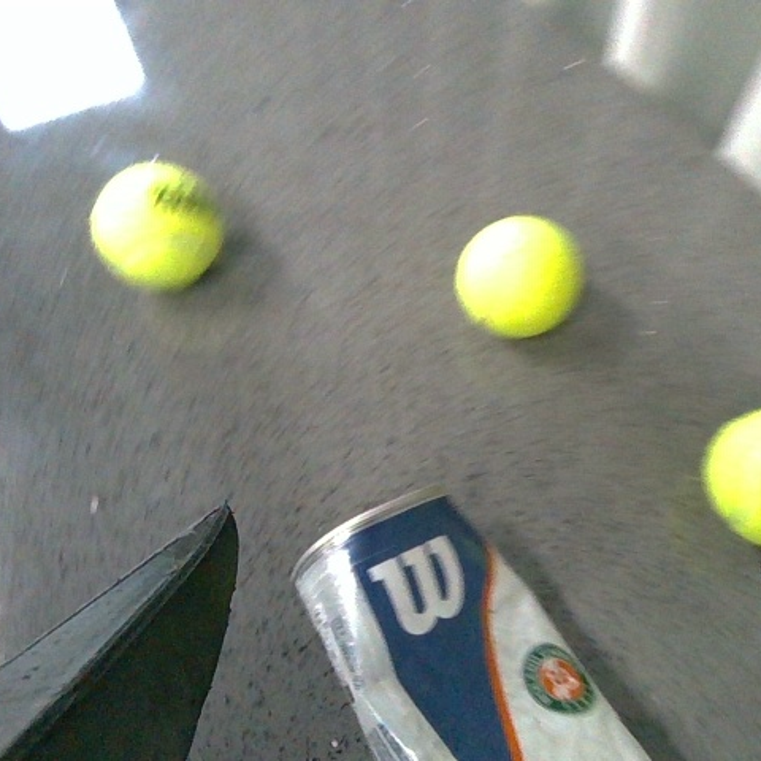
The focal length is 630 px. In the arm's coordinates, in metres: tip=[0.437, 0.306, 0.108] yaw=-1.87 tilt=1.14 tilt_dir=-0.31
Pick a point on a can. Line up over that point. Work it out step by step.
Can: at (451, 658)
Spot straight below the gripper: (452, 689)
Gap right in the image ≈ -0.001 m
Gap up in the image ≈ 0.010 m
Image right, in the arm's axes = (cos(yaw), sin(yaw)) = (cos(-1.87), sin(-1.87)) = (-0.295, -0.956)
Image up, in the arm's axes = (-sin(yaw), cos(yaw)) = (0.956, -0.295)
Move = gap right * image right + gap up * image up = -0.001 * (-0.295, -0.956) + 0.010 * (0.956, -0.295) = (0.010, -0.002) m
New position = tip + move = (0.437, 0.306) + (0.010, -0.002) = (0.447, 0.304) m
Length of the move = sqrt(0.010^2 + (-0.002)^2) = 0.010 m
Already lined up (within 0.02 m)? 0.010 < 0.02, so yes
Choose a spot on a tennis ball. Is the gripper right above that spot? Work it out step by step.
Tennis ball: at (522, 265)
Spot straight below the gripper: (452, 689)
Gap right in the image ≈ 0.036 m
Gap up in the image ≈ 0.201 m
Image right, in the arm's axes = (cos(yaw), sin(yaw)) = (cos(-1.87), sin(-1.87)) = (-0.295, -0.956)
Image up, in the arm's axes = (-sin(yaw), cos(yaw)) = (0.956, -0.295)
Move = gap right * image right + gap up * image up = 0.036 * (-0.295, -0.956) + 0.201 * (0.956, -0.295) = (0.182, -0.094) m
New position = tip + move = (0.437, 0.306) + (0.182, -0.094) = (0.619, 0.212) m
Length of the move = sqrt(0.182^2 + (-0.094)^2) = 0.205 m
Lined up (within 0.02 m)? 0.205 >= 0.02, so no
